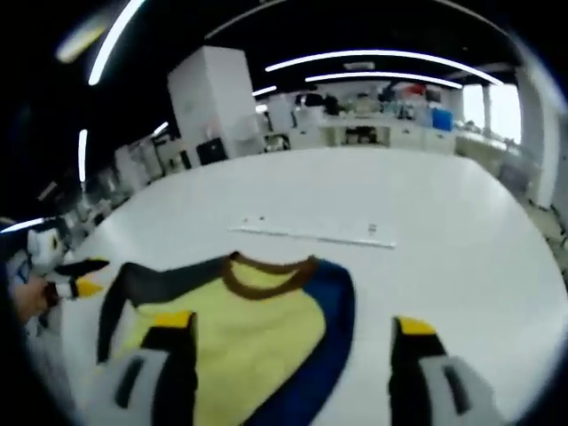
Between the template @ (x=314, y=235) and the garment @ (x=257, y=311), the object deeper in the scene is the template.
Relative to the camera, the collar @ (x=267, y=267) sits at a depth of 25.3 cm.
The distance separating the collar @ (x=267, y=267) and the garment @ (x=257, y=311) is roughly 6.9 cm.
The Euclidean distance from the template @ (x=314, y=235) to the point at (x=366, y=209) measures 12.1 cm.
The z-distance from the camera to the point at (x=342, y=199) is 37.8 cm.
